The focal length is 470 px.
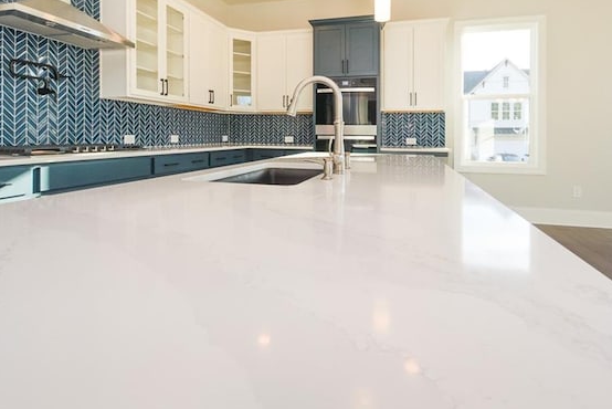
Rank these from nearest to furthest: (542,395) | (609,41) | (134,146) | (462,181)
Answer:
1. (542,395)
2. (462,181)
3. (134,146)
4. (609,41)

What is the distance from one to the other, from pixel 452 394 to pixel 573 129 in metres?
5.71

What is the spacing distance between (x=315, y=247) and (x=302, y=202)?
0.39 metres

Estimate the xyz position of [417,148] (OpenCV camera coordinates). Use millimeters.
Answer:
(1234, -618, 5186)

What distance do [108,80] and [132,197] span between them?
3180 millimetres

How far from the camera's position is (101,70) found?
12.7 feet

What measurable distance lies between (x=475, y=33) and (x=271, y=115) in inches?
102

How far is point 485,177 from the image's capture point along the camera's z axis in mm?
5470

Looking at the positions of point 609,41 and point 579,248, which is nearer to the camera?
point 579,248

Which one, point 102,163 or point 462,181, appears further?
point 102,163

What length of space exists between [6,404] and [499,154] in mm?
5789

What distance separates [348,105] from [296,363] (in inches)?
199

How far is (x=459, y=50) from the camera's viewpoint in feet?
17.6

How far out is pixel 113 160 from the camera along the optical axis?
3.29 meters

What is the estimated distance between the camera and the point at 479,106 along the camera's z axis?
17.9ft

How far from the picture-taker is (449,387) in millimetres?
285

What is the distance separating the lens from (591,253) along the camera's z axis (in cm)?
400

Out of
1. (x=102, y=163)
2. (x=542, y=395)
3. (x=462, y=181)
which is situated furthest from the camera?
(x=102, y=163)

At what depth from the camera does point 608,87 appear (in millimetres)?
4992

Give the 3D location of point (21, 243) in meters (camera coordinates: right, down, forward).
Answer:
(-0.39, 0.05, 0.65)

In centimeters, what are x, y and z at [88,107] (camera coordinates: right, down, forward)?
(-175, -78, 383)

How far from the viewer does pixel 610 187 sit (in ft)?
16.7

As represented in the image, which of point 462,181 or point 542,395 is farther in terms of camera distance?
point 462,181
